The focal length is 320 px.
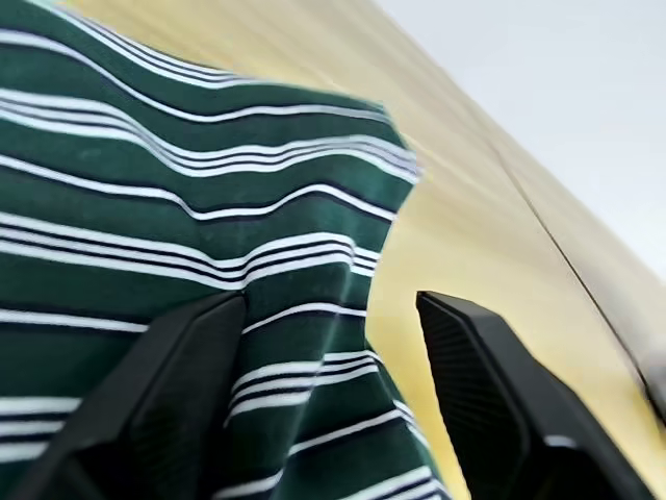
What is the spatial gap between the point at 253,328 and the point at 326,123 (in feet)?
0.329

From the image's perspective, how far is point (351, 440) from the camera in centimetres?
9.2

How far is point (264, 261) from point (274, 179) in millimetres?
40

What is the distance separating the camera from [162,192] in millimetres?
103

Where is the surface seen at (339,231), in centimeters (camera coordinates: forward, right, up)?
(11.9, 0.2, 1.4)

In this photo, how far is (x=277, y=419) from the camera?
80 mm

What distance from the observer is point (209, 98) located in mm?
132

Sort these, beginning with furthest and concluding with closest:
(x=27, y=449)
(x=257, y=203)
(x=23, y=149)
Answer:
1. (x=257, y=203)
2. (x=23, y=149)
3. (x=27, y=449)

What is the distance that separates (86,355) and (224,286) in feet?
0.124

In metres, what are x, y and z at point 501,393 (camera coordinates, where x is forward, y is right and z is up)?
(0.058, 0.031, -0.023)

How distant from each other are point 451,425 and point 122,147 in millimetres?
128

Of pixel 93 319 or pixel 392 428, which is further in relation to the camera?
pixel 392 428

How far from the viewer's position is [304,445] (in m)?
0.089

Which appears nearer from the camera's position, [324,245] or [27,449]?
[27,449]

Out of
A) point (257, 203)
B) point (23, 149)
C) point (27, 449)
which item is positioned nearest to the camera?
point (27, 449)

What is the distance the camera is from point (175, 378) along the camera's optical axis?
6.2 cm

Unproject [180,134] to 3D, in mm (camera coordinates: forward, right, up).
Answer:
(120, -58, 51)

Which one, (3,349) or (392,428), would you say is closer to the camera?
(3,349)

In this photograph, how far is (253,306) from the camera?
0.099m

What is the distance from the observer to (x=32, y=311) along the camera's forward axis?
0.072 m

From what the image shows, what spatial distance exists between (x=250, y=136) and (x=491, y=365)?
119mm

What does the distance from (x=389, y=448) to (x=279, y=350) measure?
0.044m

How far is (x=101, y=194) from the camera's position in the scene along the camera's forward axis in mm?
90
